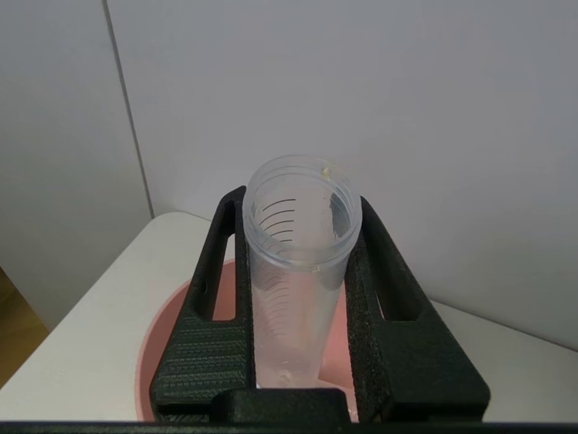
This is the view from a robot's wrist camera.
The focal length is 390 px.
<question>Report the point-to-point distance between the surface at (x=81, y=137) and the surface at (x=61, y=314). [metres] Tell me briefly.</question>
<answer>Roughly 0.605 m in a straight line.</answer>
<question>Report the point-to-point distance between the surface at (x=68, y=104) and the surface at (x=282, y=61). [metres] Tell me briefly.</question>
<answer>Roughly 0.214 m in a straight line.</answer>
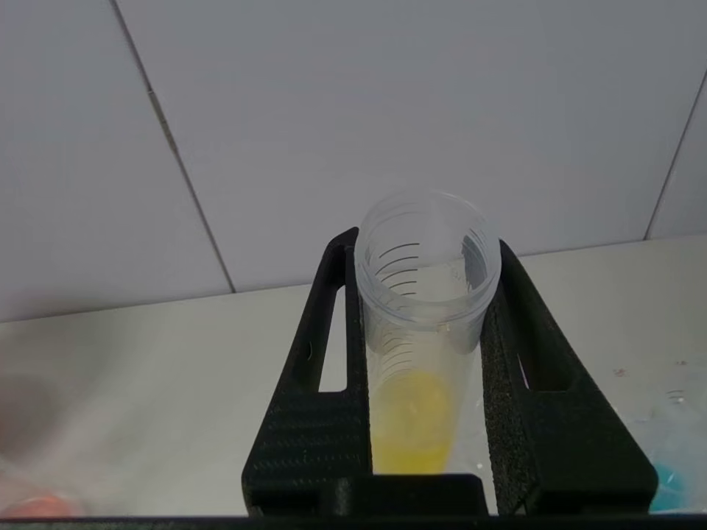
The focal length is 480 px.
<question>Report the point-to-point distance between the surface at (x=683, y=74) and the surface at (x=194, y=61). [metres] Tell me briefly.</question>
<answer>Roughly 0.354 m in a straight line.</answer>
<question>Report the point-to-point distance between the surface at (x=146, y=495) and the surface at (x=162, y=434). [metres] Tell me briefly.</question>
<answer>Roughly 0.045 m in a straight line.</answer>
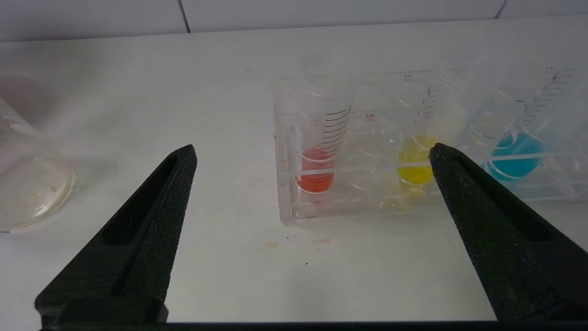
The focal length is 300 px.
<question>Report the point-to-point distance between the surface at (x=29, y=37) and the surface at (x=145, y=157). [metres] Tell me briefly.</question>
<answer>Roughly 0.256 m in a straight line.</answer>
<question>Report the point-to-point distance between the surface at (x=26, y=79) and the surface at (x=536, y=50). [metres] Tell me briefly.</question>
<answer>Roughly 0.592 m in a straight line.</answer>
